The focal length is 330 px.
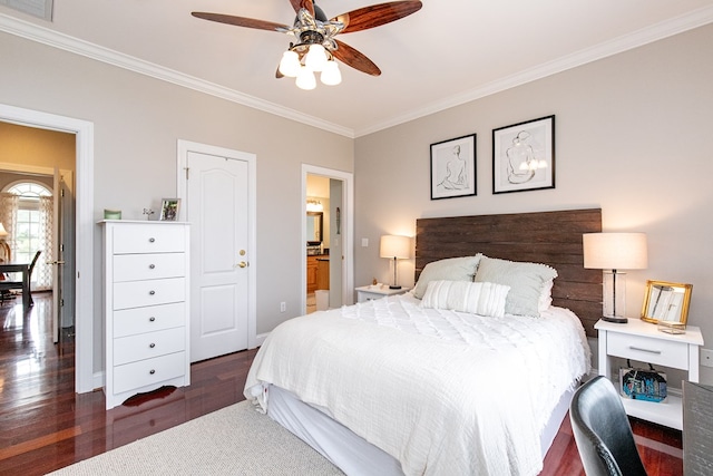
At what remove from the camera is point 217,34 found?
97.7 inches

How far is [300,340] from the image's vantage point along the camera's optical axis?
77.2 inches

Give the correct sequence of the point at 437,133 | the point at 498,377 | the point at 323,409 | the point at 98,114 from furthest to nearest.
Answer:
1. the point at 437,133
2. the point at 98,114
3. the point at 323,409
4. the point at 498,377

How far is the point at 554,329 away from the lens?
84.0 inches

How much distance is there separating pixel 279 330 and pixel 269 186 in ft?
6.87

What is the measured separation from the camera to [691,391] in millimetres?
1020

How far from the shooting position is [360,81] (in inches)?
126

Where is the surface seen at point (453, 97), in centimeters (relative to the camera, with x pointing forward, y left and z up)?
(354, -103, 149)

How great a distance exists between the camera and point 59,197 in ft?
12.9

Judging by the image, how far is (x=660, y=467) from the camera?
1768 millimetres

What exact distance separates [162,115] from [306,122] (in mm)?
1621

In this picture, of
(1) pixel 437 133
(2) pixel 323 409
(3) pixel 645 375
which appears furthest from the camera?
(1) pixel 437 133

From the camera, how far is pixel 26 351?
11.5 feet

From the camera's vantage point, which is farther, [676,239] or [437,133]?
[437,133]

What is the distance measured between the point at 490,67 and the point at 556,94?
61 centimetres

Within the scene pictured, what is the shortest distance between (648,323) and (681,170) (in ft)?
3.63

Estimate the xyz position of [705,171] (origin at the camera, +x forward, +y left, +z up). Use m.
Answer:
(2.28, -2.37, 0.45)

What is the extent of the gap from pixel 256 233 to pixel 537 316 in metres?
2.78

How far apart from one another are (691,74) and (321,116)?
10.9 feet

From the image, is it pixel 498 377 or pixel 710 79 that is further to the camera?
pixel 710 79

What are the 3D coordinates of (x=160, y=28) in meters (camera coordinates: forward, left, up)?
(2.42, 1.41, 1.51)

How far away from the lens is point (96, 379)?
8.83 ft

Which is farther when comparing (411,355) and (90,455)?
(90,455)
